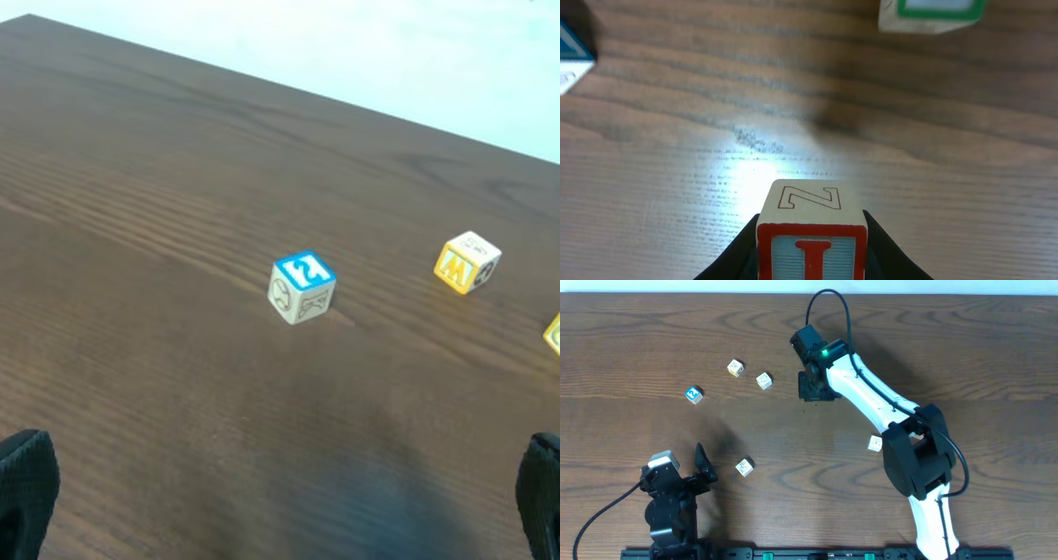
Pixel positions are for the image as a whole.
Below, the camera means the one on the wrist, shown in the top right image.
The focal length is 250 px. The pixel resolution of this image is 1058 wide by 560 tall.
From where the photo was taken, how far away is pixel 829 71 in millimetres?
127

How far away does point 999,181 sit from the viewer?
0.14 metres

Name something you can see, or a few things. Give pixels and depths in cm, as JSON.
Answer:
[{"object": "green-edged block", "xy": [934, 15], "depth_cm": 9.0}]

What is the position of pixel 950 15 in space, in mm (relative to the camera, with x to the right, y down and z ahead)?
(50, -44, 89)

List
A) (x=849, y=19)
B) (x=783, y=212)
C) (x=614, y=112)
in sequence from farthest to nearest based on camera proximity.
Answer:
(x=614, y=112)
(x=849, y=19)
(x=783, y=212)

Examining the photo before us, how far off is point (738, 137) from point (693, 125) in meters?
0.03

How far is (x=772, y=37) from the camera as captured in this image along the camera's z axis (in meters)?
0.12

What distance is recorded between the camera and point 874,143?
0.14 metres

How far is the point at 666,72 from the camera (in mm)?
133

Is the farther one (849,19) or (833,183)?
(849,19)

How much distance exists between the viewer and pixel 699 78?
0.433 feet

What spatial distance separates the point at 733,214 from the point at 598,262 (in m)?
0.11

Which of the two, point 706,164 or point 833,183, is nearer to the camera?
point 833,183

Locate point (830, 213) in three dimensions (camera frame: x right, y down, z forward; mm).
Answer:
(6, 22, 74)

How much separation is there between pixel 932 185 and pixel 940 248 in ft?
0.14

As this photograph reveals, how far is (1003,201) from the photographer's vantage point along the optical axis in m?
0.14

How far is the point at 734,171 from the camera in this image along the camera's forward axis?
146mm

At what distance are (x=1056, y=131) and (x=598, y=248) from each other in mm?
282
